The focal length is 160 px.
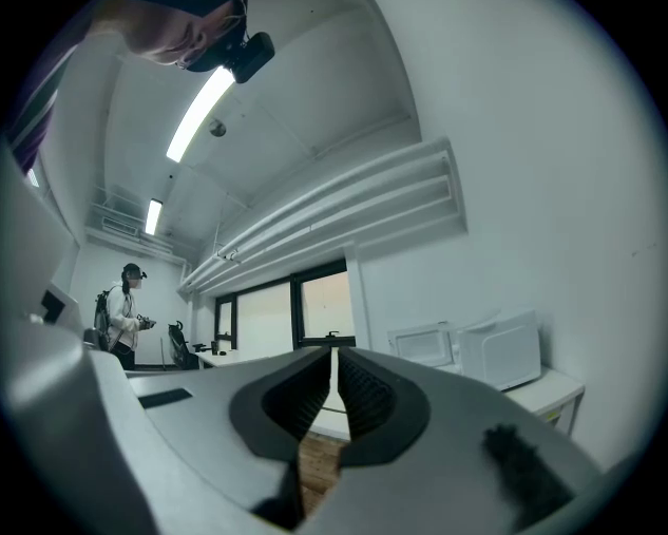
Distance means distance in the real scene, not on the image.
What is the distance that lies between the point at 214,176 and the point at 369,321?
9.960 feet

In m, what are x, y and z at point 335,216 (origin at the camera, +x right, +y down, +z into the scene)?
(0.010, -0.490, 1.489)

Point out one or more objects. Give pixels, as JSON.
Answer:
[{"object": "microwave", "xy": [503, 350]}, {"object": "person", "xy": [125, 312]}]

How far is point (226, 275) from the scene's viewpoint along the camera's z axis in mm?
2648

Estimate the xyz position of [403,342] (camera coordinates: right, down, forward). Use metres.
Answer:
(0.409, 0.442, 0.842)

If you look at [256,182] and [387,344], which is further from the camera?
[256,182]

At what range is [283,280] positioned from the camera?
2.267 m

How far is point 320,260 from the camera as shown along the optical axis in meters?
1.799

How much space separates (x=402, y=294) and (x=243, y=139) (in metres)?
2.636

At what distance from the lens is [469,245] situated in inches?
37.51

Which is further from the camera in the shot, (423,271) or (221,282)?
(221,282)

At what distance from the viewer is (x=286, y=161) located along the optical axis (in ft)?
6.699

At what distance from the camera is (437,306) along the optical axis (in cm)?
99.8

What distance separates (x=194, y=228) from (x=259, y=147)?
269.9 centimetres

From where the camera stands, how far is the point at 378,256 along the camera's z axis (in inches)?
52.64

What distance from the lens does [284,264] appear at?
1.917m

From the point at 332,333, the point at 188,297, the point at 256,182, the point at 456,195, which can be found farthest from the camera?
the point at 188,297

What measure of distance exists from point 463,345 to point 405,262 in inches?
33.58
